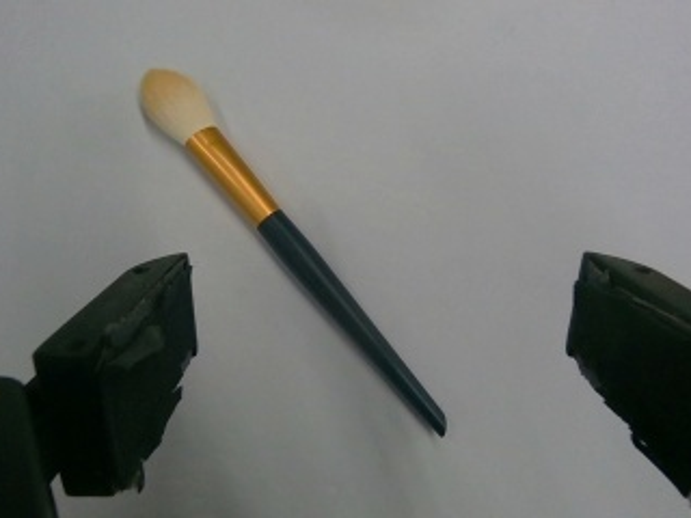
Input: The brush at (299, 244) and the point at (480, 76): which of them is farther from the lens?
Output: I think the point at (480, 76).
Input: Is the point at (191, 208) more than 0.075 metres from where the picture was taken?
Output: yes
